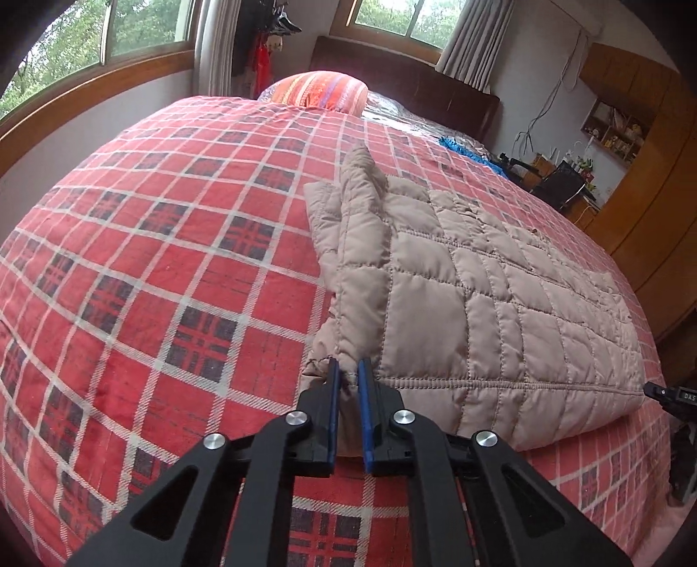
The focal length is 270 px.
1. Determine whether the spot at pixel x=207, y=449 or the striped pillow is closer to the camera. Not visible? Then just say "n/a".
Weighing the spot at pixel x=207, y=449 against the striped pillow for camera distance, the nearer is the spot at pixel x=207, y=449.
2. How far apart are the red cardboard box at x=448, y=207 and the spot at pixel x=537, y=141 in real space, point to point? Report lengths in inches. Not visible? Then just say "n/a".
n/a
3. Find a quilted beige jacket and give the pixel. Not visible? Then just say "n/a".
x=479, y=297
4. Give me the depth of the red plaid bedspread at x=174, y=262. Report lengths in inches. Not visible? Then just say "n/a".
The red plaid bedspread at x=174, y=262 has a depth from the camera of 7.2 in.
